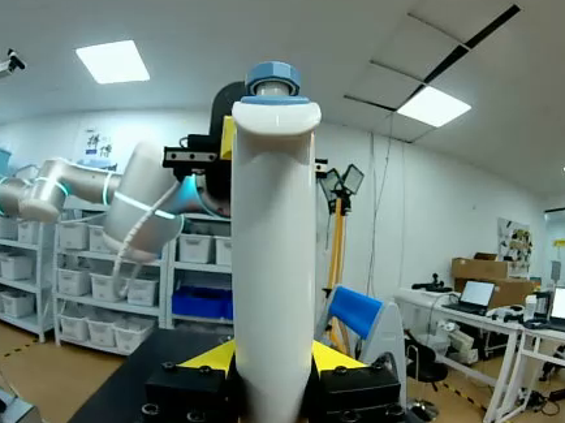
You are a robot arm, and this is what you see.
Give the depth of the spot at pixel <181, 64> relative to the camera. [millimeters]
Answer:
2092mm.
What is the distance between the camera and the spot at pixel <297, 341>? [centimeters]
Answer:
7.1cm.
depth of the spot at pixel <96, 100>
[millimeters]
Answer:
2480mm.
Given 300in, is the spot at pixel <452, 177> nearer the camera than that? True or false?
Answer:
True.
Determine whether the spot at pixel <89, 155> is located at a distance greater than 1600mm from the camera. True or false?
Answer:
True.
